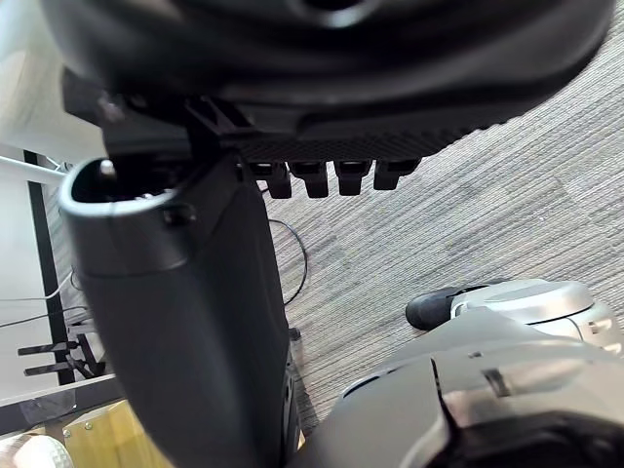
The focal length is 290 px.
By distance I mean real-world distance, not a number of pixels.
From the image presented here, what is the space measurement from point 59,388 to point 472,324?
40.0 cm

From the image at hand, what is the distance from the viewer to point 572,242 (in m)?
0.463

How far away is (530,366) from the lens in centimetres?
6.4

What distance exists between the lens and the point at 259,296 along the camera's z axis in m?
0.062

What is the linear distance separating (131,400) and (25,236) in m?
1.544

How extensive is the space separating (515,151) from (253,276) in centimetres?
60.0

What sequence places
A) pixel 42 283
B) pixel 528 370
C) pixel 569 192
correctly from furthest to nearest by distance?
pixel 42 283 → pixel 569 192 → pixel 528 370

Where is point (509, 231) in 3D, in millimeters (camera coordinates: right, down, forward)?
(327, -13, 503)

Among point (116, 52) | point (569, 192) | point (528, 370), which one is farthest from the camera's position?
point (569, 192)

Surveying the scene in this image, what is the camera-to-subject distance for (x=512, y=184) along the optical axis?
20.03 inches

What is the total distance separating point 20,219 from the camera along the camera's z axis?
3.754 feet

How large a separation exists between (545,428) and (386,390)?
3.2cm

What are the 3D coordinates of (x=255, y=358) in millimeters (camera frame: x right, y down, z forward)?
(-13, 24, 60)

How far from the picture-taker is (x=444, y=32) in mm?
40

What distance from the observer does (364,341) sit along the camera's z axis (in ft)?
1.954

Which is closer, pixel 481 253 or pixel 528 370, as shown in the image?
pixel 528 370

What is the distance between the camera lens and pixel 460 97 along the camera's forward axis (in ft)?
0.153

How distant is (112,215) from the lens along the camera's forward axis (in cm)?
4.2

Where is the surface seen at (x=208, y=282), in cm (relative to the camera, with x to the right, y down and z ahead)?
(-1.9, 0.7, 5.0)

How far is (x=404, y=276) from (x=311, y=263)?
20.7 centimetres

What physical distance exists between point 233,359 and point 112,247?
0.093 ft

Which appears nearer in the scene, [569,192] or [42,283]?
[569,192]

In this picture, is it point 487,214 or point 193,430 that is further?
point 487,214
